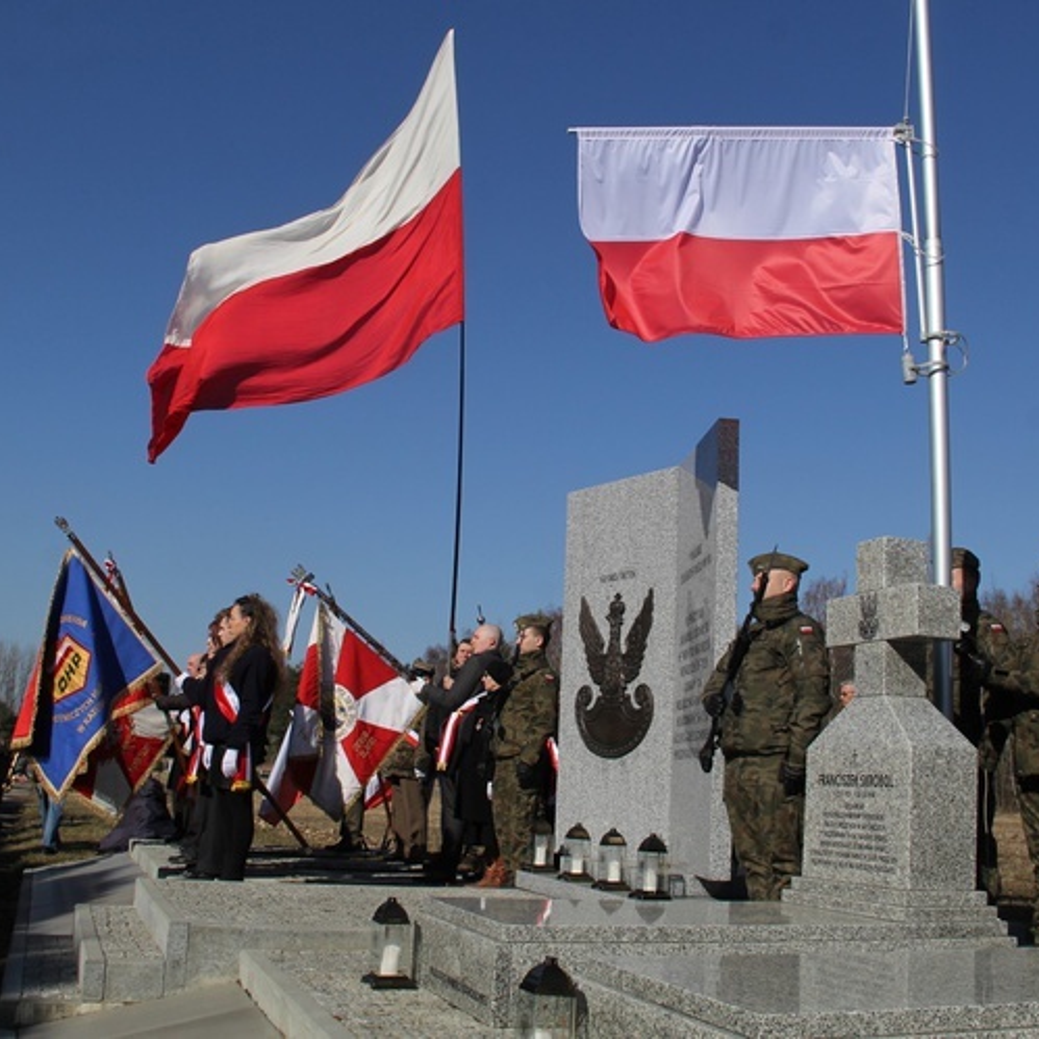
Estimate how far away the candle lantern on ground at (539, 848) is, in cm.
965.6
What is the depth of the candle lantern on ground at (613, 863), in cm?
835.2
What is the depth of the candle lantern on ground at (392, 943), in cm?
595.7
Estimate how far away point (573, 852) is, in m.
8.914
